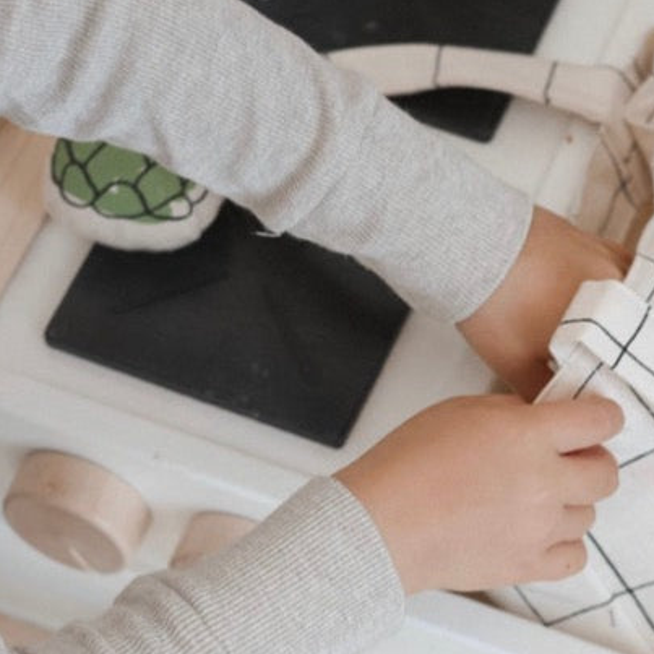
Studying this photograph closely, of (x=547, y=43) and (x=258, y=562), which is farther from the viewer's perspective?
(x=547, y=43)

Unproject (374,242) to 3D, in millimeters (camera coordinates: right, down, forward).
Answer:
(18, -32, 731)

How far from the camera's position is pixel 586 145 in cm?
83

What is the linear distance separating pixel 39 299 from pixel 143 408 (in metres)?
0.07

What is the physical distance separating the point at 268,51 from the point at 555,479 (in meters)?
0.19

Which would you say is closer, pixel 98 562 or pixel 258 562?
pixel 258 562

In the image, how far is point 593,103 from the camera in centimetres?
81

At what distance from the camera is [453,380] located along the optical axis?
77cm

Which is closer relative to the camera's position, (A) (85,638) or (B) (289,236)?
(A) (85,638)

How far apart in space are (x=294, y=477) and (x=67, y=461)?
0.09 metres

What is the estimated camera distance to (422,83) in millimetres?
819

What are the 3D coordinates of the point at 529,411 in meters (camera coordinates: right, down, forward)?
(0.07, 0.03, 0.69)

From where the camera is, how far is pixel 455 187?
731 mm

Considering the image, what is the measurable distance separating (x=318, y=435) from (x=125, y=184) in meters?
0.13

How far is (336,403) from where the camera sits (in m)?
0.76

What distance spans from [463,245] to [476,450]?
0.09m

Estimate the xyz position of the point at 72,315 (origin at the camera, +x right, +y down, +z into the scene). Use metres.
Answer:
(-0.10, 0.00, 0.79)

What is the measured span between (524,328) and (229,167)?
128 mm

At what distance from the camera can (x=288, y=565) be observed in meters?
0.66

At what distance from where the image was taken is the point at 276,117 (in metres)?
0.72

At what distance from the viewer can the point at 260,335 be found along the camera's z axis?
0.78 m
